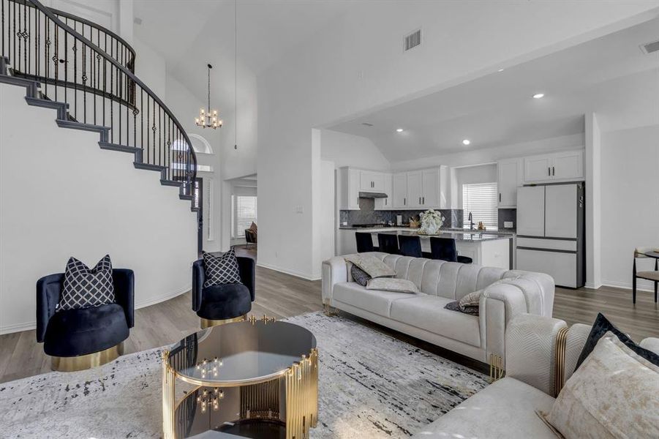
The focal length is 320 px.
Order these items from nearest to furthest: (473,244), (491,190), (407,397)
(407,397)
(473,244)
(491,190)

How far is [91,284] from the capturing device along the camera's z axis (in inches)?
116

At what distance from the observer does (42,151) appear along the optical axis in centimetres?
362

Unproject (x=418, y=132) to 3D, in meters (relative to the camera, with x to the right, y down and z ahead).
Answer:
(2.07, -2.03, 7.50)

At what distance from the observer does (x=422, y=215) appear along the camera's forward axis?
597 centimetres

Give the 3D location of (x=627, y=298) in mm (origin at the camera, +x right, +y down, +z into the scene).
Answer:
(4379, 1156, 4746)

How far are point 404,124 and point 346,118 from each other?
7.45ft

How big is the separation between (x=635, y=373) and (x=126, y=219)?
4.88m

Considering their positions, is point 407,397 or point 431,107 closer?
point 407,397

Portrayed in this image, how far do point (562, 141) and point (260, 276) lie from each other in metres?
6.33

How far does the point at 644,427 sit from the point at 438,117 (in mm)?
6379

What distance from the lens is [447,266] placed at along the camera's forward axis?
3453mm

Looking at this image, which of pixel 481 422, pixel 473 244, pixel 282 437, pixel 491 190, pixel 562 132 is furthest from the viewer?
pixel 491 190

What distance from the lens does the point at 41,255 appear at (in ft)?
11.9

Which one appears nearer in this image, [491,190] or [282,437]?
[282,437]

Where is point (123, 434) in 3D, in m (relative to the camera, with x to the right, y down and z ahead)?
(-1.21, 1.27, 1.91)

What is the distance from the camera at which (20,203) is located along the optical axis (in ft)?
11.5

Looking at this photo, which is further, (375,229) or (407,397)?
(375,229)

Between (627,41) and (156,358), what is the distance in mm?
6098

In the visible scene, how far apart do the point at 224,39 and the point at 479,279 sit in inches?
275

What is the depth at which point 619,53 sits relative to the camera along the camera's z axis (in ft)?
13.3

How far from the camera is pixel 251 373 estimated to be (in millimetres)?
1824

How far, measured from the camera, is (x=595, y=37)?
2930 millimetres
